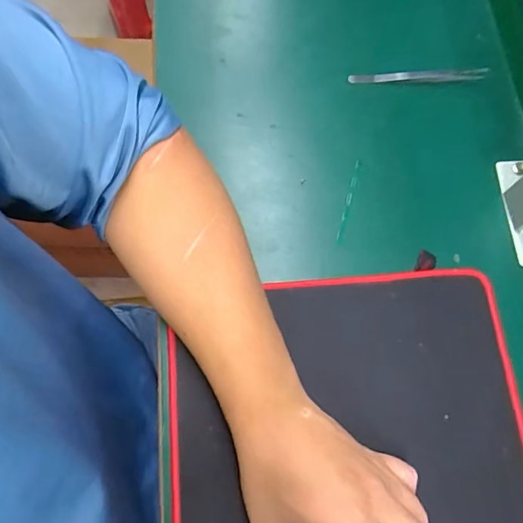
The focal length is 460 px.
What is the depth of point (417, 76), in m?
0.439
